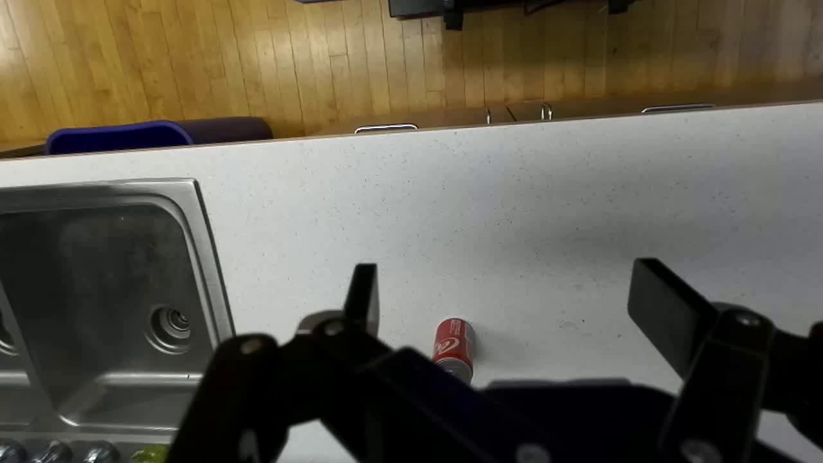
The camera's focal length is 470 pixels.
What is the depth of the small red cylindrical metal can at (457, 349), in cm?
65.1
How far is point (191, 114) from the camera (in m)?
1.57
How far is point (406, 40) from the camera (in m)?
1.41
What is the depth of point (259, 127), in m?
1.48
